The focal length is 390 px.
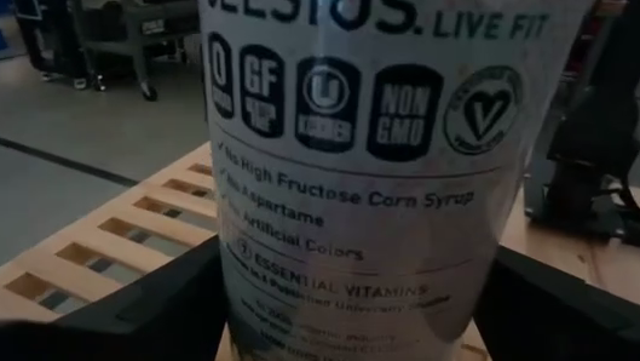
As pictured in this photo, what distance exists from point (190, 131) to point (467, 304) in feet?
9.403

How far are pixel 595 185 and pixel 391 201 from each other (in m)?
0.572

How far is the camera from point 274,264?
68mm

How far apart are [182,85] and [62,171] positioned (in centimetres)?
161.6

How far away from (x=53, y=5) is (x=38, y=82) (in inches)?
29.95

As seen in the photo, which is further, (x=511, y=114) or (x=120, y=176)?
(x=120, y=176)

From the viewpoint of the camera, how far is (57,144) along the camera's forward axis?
97.46 inches

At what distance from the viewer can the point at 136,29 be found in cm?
317.1

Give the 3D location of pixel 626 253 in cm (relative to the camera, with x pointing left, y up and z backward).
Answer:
(-38.8, -9.3, -48.9)

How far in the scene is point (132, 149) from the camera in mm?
2478

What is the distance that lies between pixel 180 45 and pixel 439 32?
439.3 centimetres

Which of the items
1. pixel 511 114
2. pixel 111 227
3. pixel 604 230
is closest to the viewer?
pixel 511 114

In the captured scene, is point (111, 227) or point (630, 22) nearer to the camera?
point (111, 227)

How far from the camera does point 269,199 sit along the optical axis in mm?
63

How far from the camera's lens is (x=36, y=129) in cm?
267.7

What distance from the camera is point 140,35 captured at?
3258 mm

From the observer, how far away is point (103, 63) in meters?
3.480

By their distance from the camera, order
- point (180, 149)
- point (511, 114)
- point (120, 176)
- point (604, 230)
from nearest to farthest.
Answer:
point (511, 114) → point (604, 230) → point (120, 176) → point (180, 149)

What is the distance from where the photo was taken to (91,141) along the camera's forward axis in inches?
100.34

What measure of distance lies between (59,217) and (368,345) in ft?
7.053

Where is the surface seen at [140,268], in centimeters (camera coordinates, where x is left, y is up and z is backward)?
(8.9, -4.4, -19.4)

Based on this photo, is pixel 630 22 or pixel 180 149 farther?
pixel 180 149

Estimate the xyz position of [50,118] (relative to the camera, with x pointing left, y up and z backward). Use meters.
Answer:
(1.972, 0.455, -2.850)
